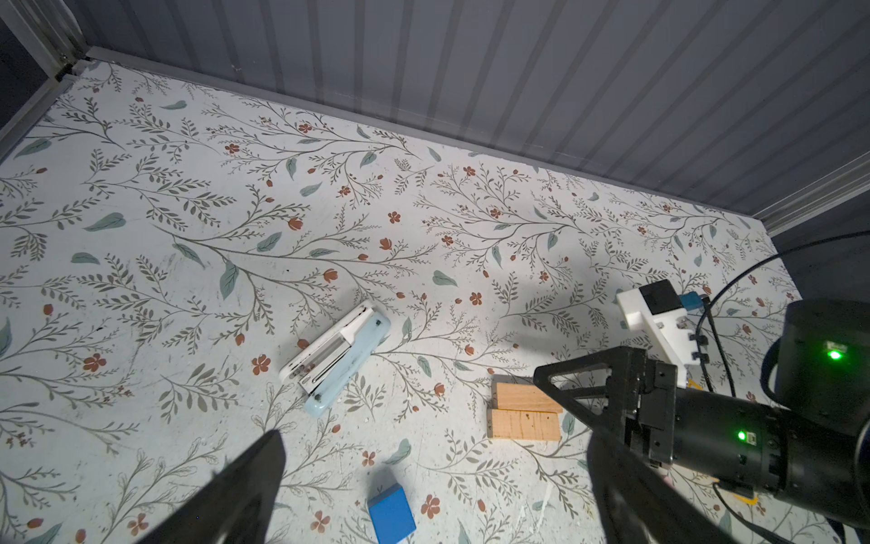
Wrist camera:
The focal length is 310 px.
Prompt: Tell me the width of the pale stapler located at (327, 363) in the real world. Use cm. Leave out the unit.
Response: 4.5

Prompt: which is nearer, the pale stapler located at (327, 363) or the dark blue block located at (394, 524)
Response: dark blue block

